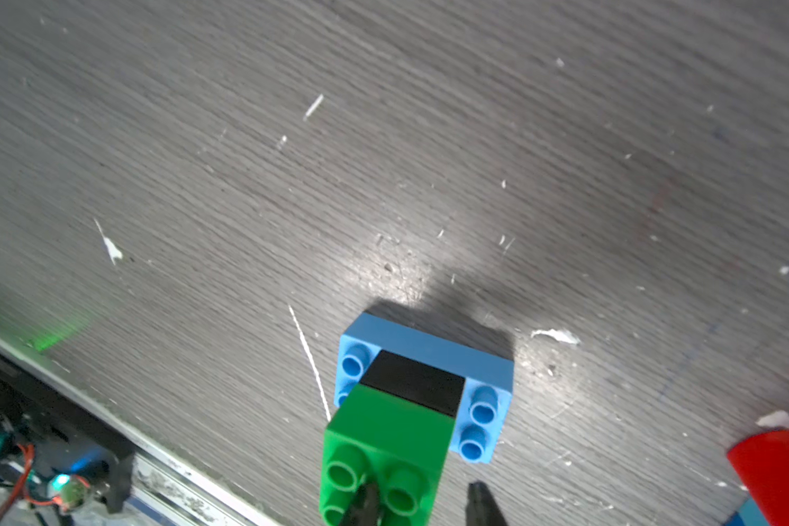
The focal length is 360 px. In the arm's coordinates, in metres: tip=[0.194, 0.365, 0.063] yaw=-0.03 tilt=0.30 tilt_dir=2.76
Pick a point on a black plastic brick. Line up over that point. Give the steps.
Black plastic brick: at (415, 385)
Where the gripper would land: (432, 498)
Error right in the picture ≈ -0.012 m
Error up in the picture ≈ 0.018 m
Picture right, in the arm's axes = (cos(yaw), sin(yaw)) = (cos(-0.03), sin(-0.03)) = (1.000, -0.030)
Picture up, in the arm's axes = (-sin(yaw), cos(yaw)) = (0.030, 1.000)
Move = error right × picture right + error up × picture up = -0.012 × (1.000, -0.030) + 0.018 × (0.030, 1.000) = (-0.011, 0.018) m
Goal = tip + move = (0.194, 0.365) + (-0.011, 0.018) = (0.183, 0.383) m
Distance to move = √((-0.011)² + 0.018²) = 0.021 m
Lined up already (within 0.02 m)? 0.021 ≥ 0.02, so no
